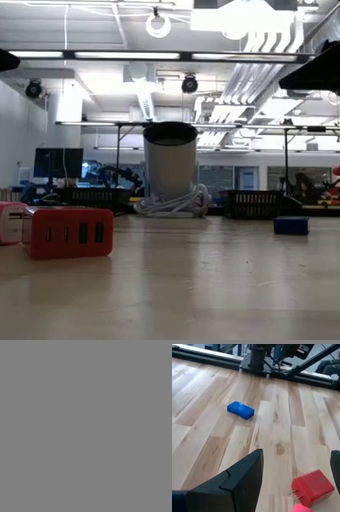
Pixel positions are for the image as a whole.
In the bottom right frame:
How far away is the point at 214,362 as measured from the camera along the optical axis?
68.4 cm

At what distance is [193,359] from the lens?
2.257 feet

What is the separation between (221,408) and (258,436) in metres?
0.138

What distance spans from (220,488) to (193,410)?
0.401 m

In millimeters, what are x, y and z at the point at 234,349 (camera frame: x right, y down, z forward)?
(-293, -1085, 2408)

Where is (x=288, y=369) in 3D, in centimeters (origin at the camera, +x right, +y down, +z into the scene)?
(14.1, -25.6, 72.4)

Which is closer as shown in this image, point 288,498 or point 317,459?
point 288,498

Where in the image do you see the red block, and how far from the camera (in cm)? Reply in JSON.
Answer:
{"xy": [314, 487], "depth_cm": 25.6}

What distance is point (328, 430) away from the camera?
43.5 cm

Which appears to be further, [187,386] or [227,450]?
[187,386]

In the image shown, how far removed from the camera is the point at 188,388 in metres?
0.521

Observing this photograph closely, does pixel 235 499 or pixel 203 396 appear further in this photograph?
pixel 203 396

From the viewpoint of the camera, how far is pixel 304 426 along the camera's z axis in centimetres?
43.5

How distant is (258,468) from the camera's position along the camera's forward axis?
0.311 ft

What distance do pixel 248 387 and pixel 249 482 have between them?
1.715 feet

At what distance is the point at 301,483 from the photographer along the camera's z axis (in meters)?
0.262

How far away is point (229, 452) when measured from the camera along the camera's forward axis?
0.337 m

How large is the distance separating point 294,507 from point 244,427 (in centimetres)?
22.2
